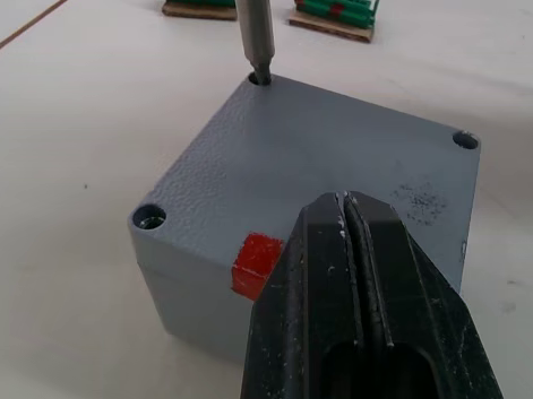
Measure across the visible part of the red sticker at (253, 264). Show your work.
Real span ≈ 1.5 cm
Edges: (239, 292), (268, 236)
Span in pixels = √((268 − 239)² + (292 − 236)²) = 63 px
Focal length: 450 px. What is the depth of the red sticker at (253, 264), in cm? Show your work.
Distance = focal length × real span / span in pixels = 450 × 1.5 / 63 = 10.7 cm
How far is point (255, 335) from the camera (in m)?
0.062
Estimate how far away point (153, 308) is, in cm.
14.8
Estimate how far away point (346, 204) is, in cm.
9.8
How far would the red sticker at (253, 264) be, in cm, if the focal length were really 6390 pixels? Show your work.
Distance = focal length × real span / span in pixels = 6390 × 1.5 / 63 = 152.1 cm
